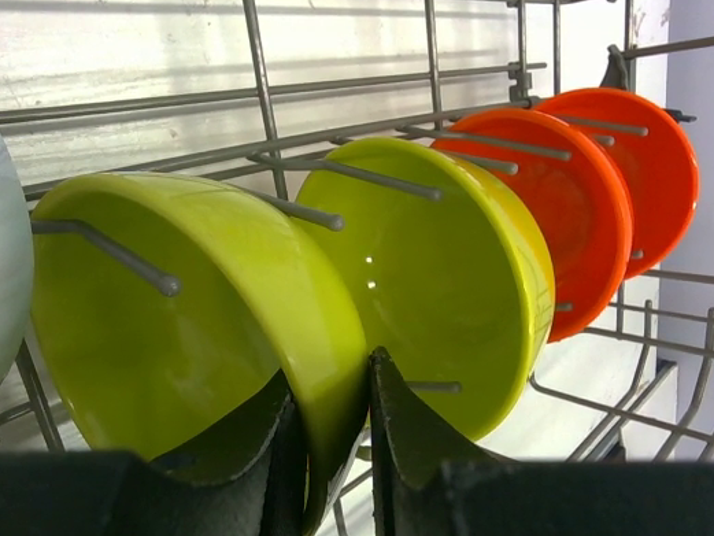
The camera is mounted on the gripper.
> Report the depth value at point (409, 203). Measure in inches.
8.2 in.
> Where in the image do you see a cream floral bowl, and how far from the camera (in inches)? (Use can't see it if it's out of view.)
can't see it
